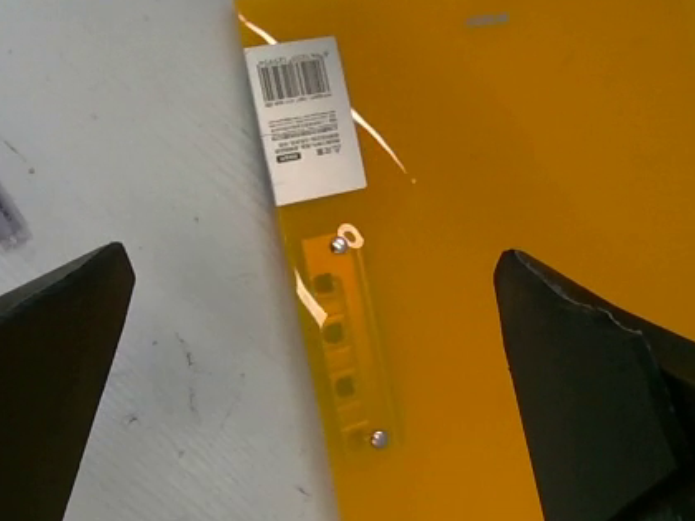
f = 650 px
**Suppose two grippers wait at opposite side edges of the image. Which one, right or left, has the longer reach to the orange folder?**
left

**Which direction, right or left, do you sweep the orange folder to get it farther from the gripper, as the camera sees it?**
right

